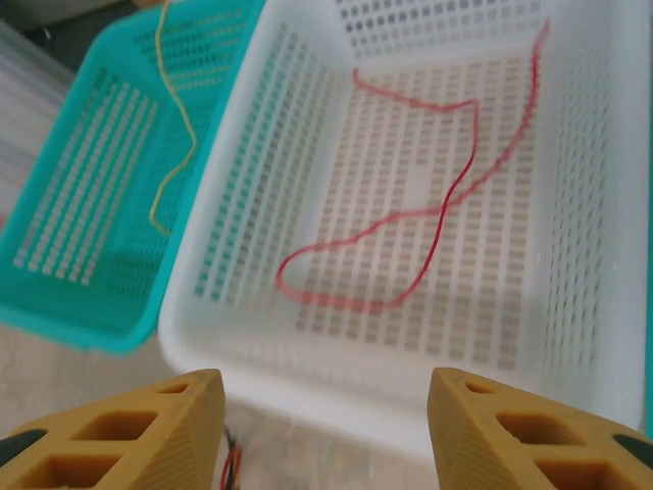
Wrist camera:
Prompt: Move the jaws to point at the white basket located at column 337, row 399: how far each way, in m?
Response: right by 0.005, down by 0.089

Prompt: How far into the scene is the white basket located at column 337, row 399, counting from the camera, in m?
Response: 0.202

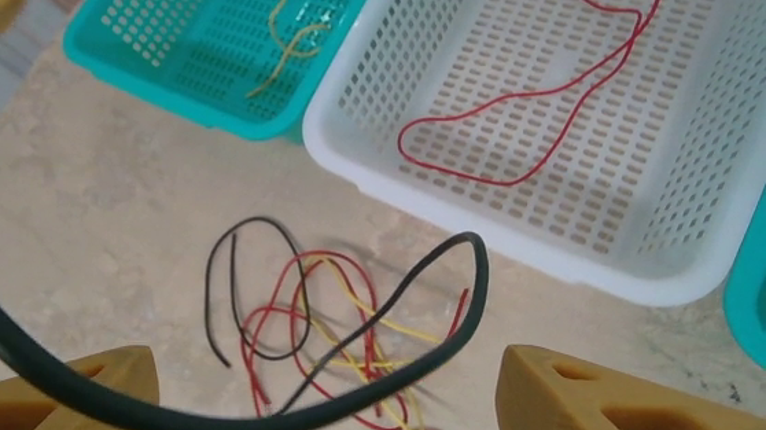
Prompt: How far into the scene is the white basket located at column 341, row 125, counting from the camera, in m?
Response: 0.400

